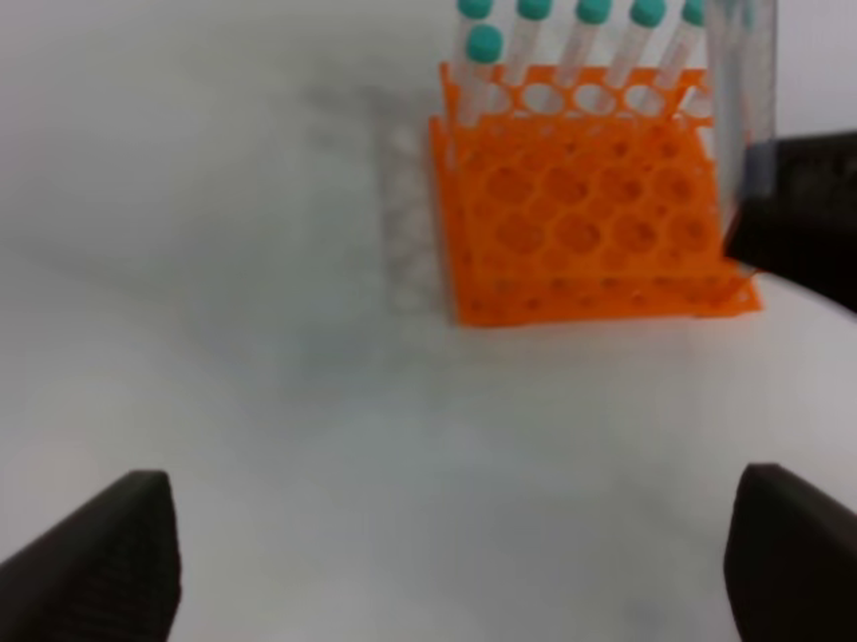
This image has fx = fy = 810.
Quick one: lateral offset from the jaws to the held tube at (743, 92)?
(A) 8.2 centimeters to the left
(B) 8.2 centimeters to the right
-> B
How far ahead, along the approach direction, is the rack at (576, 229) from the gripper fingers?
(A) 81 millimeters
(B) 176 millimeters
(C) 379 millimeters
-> C
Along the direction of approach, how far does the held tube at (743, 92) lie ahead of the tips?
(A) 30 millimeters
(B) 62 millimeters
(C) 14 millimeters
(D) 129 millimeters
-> D
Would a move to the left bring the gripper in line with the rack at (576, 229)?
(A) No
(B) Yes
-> A
